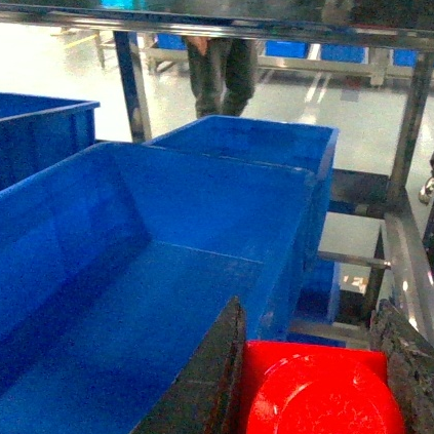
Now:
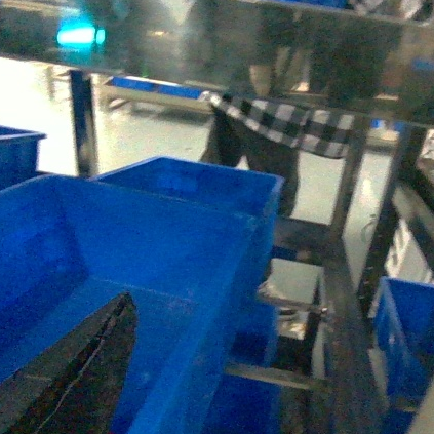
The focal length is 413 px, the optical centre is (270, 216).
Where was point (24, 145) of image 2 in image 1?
[80, 114]
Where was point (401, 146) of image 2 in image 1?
out of view
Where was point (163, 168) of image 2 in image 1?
[215, 128]
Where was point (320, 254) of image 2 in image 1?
[381, 207]
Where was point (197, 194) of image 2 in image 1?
[250, 152]
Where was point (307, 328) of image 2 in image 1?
[368, 283]
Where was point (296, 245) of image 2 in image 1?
[353, 198]
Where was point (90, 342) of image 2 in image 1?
on the gripper
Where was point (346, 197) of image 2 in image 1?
[407, 145]
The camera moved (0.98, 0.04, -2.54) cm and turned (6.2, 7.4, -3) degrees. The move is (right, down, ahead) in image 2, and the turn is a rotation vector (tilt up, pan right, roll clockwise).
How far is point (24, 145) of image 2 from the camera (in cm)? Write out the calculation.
Match in image 1: (80, 114)
Lens distortion: small
With the camera's turn undone = (80, 114) rotated by (-6.2, -7.4, 3) degrees = (21, 143)
Shift in x = 21 − 24 = -3 px, too small to triangulate
Estimated depth ≈ 104.6 cm
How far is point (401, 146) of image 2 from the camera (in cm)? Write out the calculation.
Match in image 1: out of view, so can't triangulate
Estimated depth ≈ 89.1 cm
